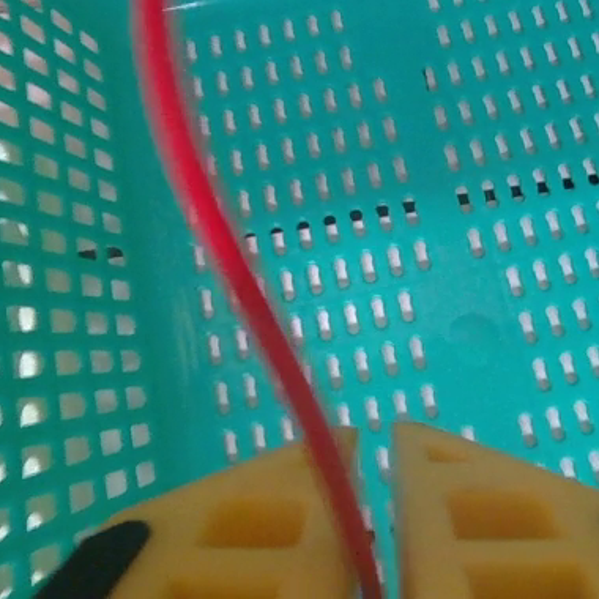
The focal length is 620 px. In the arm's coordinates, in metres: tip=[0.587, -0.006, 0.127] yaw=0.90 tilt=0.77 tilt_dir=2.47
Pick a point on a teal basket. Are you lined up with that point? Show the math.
Teal basket: at (528, 95)
Spot straight below the gripper: (374, 442)
Gap right in the picture ≈ 0.055 m
Gap up in the picture ≈ 0.114 m
Picture right, in the arm's axes = (cos(yaw), sin(yaw)) = (cos(0.90), sin(0.90)) = (0.622, 0.783)
Picture up, in the arm's axes = (-sin(yaw), cos(yaw)) = (-0.783, 0.622)
Move = gap right * picture right + gap up * picture up = 0.055 * (0.622, 0.783) + 0.114 * (-0.783, 0.622) = (-0.055, 0.114) m
Goal = tip + move = (0.587, -0.006) + (-0.055, 0.114) = (0.532, 0.108) m
Distance to move = sqrt((-0.055)^2 + 0.114^2) = 0.127 m
Lined up (within 0.02 m)? 0.127 >= 0.02, so no
